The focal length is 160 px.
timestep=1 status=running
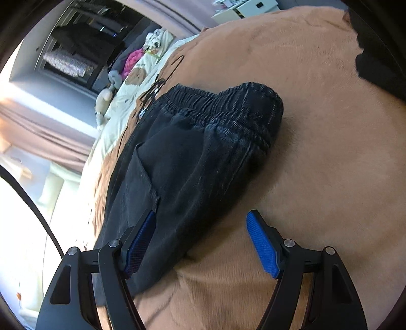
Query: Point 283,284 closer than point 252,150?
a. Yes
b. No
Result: a. Yes
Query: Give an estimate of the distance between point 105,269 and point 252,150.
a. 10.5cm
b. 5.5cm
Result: a. 10.5cm
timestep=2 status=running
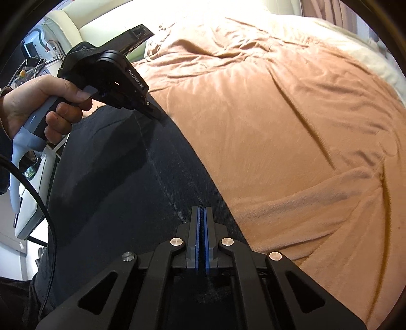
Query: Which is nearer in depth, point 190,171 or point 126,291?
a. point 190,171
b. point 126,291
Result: b. point 126,291
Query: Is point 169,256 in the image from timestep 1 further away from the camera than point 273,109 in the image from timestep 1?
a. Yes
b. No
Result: a. Yes
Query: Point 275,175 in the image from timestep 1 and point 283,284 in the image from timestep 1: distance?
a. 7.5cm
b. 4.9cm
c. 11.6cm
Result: a. 7.5cm
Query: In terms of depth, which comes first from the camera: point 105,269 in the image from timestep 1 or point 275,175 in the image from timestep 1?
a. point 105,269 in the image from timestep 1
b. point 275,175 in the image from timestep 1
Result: a. point 105,269 in the image from timestep 1
